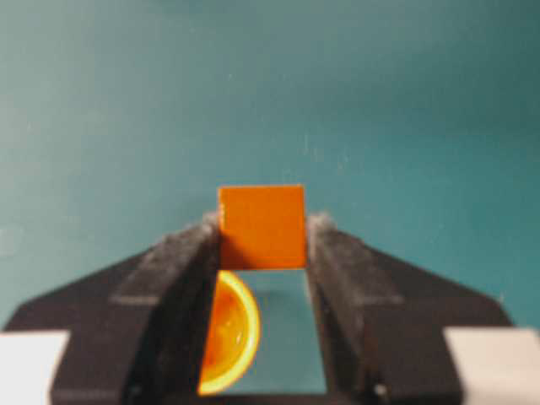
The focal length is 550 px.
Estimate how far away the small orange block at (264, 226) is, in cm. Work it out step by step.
Actual size ≈ 2.3 cm
Edges: (220, 228), (303, 226)
Size in pixels = √((303 - 220)² + (228 - 226)²) = 83 px
Depth = focal length × actual size / size in pixels = 550 × 2.3 / 83 = 15.2 cm
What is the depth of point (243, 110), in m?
0.34
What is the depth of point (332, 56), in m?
0.35
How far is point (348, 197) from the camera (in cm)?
33.8
